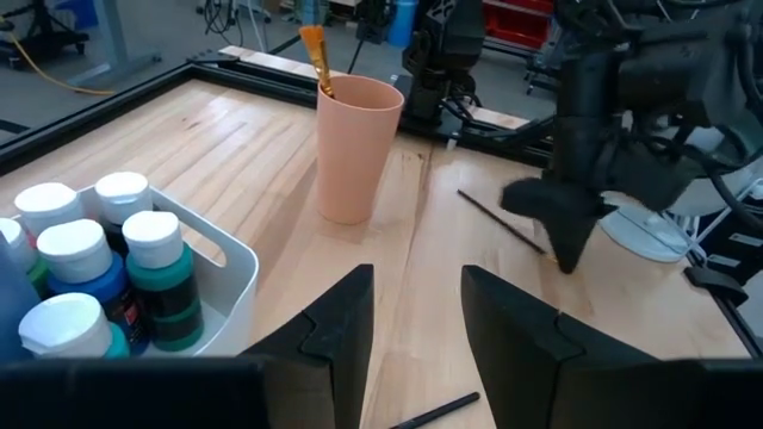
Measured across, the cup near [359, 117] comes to 2.5 inches.
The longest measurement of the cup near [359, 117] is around 5.7 inches.
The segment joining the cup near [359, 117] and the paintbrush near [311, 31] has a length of 2.9 inches.
